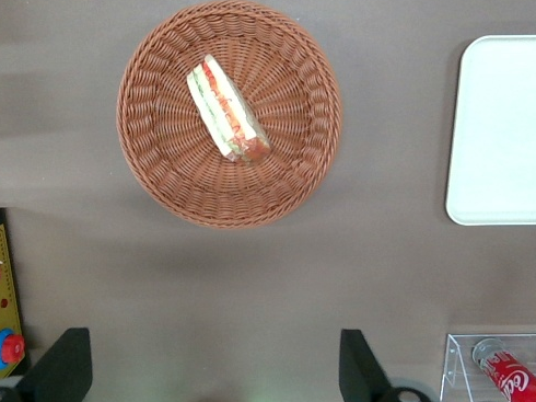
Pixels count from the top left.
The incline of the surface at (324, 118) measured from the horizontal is 59 degrees.
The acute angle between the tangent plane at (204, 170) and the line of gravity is 84 degrees.
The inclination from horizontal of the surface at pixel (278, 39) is 61 degrees.
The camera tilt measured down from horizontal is 75 degrees.
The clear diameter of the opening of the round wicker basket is 10.8 inches.
